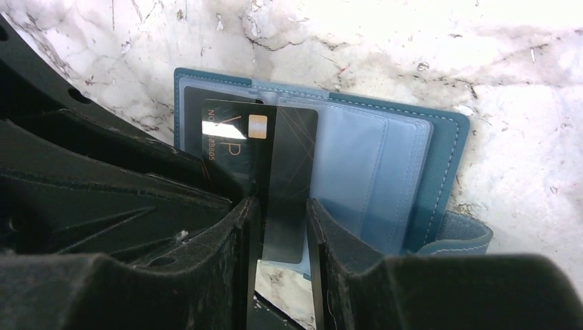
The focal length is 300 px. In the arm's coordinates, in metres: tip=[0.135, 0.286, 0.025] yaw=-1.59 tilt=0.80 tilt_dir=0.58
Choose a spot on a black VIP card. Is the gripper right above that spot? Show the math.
Black VIP card: pixel (258, 135)
Spot straight below the gripper: (282, 204)
Gap right in the picture ≈ -0.010 m
Gap up in the picture ≈ 0.035 m
Picture right, in the arm's axes = (cos(yaw), sin(yaw)) = (cos(-1.59), sin(-1.59)) = (-0.019, -1.000)
Picture up, in the arm's axes = (-sin(yaw), cos(yaw)) = (1.000, -0.019)
Move = gap right × picture right + gap up × picture up = -0.010 × (-0.019, -1.000) + 0.035 × (1.000, -0.019) = (0.035, 0.009) m
New position = tip + move = (0.135, 0.286) + (0.035, 0.009) = (0.170, 0.295) m
Distance to move = √(0.035² + 0.009²) = 0.036 m
Lined up (within 0.02 m)? 0.036 ≥ 0.02, so no
